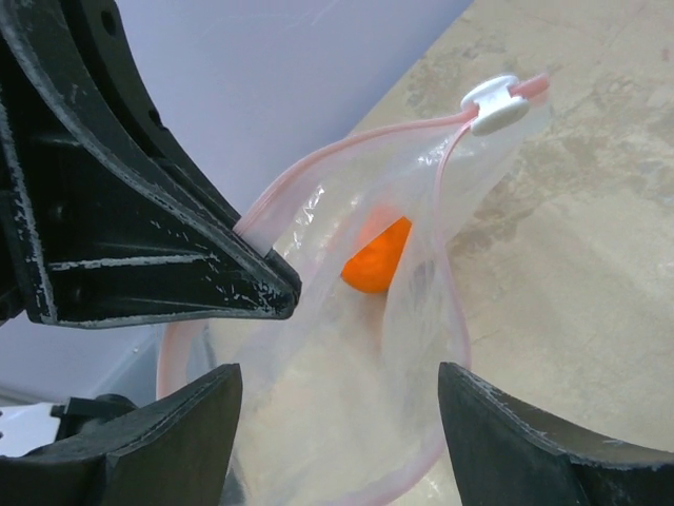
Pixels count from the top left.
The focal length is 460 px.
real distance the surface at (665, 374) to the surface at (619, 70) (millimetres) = 257
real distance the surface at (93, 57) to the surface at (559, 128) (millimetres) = 365
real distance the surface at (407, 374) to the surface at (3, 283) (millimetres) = 288
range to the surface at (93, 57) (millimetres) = 140
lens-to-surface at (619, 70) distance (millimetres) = 375
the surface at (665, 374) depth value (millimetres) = 253
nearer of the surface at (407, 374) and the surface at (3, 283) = surface at (3, 283)
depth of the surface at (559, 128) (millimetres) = 387
